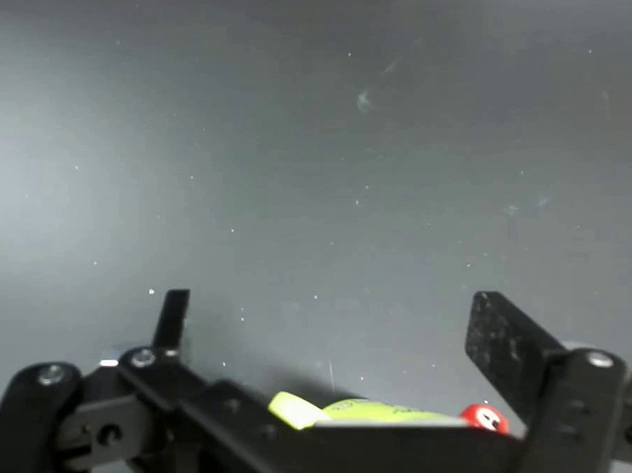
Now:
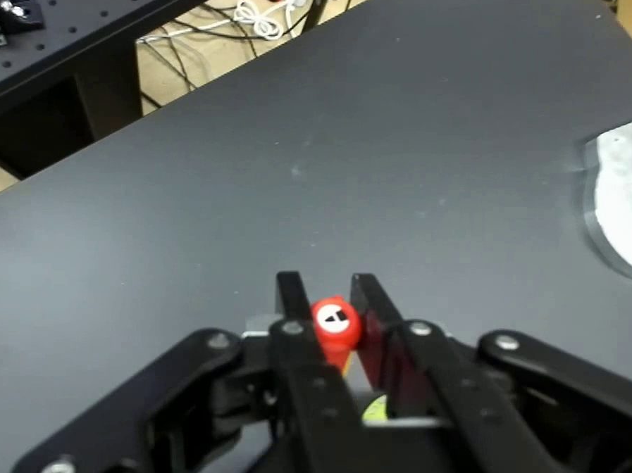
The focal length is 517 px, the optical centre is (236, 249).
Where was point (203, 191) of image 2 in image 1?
[231, 84]
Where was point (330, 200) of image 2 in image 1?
[397, 154]
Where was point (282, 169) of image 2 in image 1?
[345, 93]
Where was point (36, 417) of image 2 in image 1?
out of view
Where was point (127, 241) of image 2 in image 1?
[104, 115]
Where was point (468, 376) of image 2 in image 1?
on the gripper
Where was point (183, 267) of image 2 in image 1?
[171, 176]
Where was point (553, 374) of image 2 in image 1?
on the gripper
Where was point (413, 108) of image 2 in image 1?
[536, 74]
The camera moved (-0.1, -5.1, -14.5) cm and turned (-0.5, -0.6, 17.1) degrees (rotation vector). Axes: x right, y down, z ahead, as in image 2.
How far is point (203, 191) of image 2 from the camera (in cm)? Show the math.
In image 1: (231, 84)
Lens distortion: small
Without the rotation = (231, 84) rotated by (0.5, 0.6, -17.1) degrees = (187, 87)
Shift in y = 87 − 191 = -104 px
Pixels from centre = 87 − 249 = -162 px
Depth = (focal length × move down − pixels from centre × move ahead) ÷ shift = (517 × (-5.1) − (-162) × (-14.5)) ÷ (-104) = (-2636.7 − 2349) ÷ (-104) = -4985.7 ÷ (-104) = 47.9 cm
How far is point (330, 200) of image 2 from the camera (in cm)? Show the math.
In image 1: (397, 154)
Lens distortion: small
Without the rotation = (397, 154) rotated by (0.5, 0.6, -17.1) degrees = (367, 105)
Shift in y = 105 − 200 = -95 px
Pixels from centre = 105 − 249 = -144 px
Depth = (focal length × move down − pixels from centre × move ahead) ÷ shift = (517 × (-5.1) − (-144) × (-14.5)) ÷ (-95) = (-2636.7 − 2088) ÷ (-95) = -4724.7 ÷ (-95) = 49.7 cm
